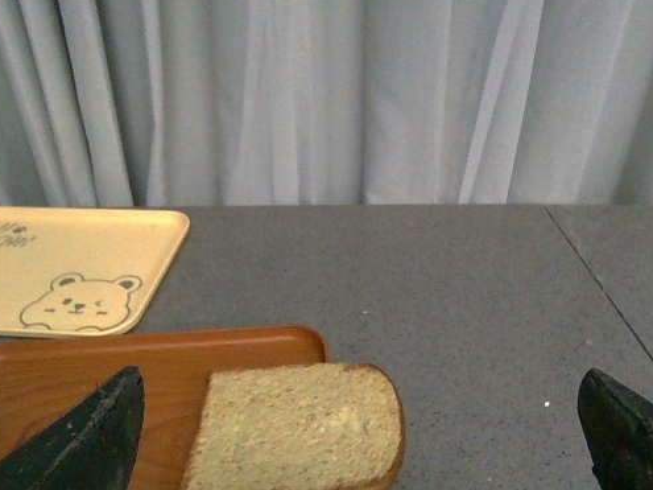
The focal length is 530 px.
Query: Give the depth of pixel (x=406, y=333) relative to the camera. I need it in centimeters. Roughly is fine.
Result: 47 centimeters from the camera.
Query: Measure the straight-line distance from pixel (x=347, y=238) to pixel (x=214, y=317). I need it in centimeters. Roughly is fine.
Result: I'd say 20 centimeters.
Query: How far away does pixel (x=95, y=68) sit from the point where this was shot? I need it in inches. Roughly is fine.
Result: Roughly 23 inches.
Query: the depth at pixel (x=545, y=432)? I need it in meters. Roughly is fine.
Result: 0.38 meters, roughly.
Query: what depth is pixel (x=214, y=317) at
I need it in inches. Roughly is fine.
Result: Its depth is about 19 inches.
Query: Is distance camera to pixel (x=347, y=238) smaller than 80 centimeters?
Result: yes
